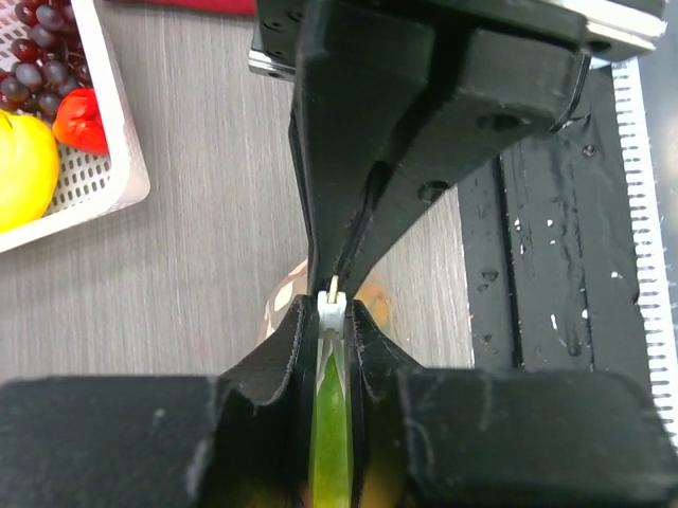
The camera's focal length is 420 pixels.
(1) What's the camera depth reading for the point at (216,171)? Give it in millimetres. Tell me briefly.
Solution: Looks like 419 mm.
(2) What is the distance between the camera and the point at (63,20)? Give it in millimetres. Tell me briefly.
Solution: Looks like 367 mm.
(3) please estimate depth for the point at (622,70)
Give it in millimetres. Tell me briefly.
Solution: Estimated at 377 mm.
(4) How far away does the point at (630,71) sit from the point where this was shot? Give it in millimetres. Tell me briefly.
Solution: About 376 mm from the camera.
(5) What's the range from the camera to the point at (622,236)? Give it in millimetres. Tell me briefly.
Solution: Depth: 366 mm.
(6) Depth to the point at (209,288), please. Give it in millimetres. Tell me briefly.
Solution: Roughly 412 mm.
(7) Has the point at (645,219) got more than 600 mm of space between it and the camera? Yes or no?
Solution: No
